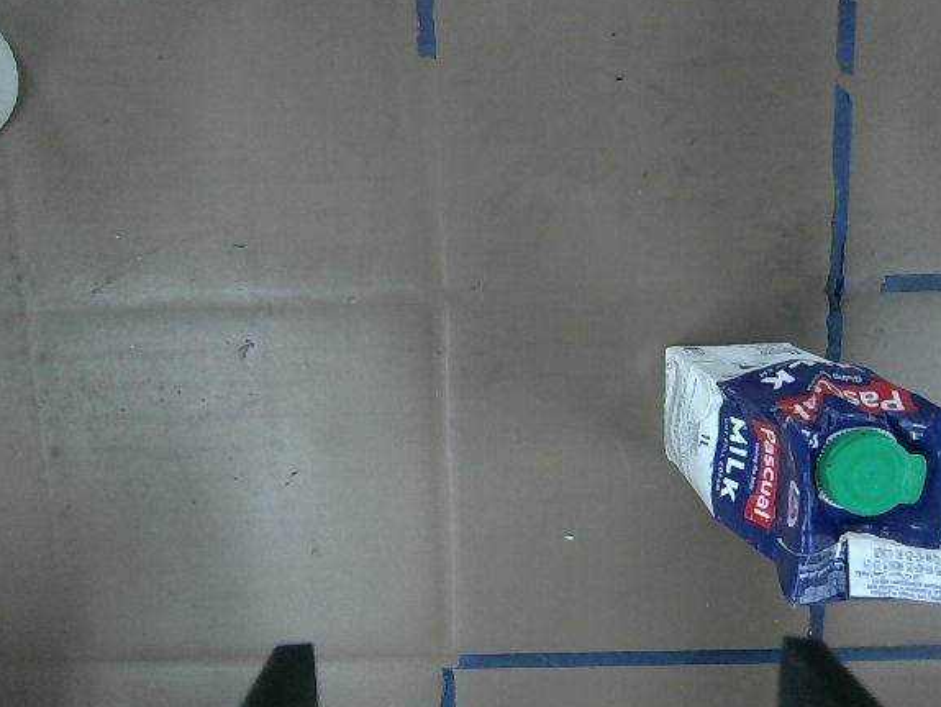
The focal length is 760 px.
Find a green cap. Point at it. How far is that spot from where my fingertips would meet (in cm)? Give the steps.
Where the fingertips would meet: pixel (543, 660), depth ≈ 16.0 cm
Green cap: pixel (868, 474), depth ≈ 27.4 cm
Forward = object depth − fingertip depth = 27.4 − 16.0 = 11.4 cm
Right of the fingertips ≈ 12.6 cm
Down from the fingertips ≈ -2.6 cm
Total distance = √(forward² + right² + down²) = √(11.4² + 12.6² + (-2.6)²) = 17.2 cm
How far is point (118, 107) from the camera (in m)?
0.433
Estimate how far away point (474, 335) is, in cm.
45.5
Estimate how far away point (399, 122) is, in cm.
43.3
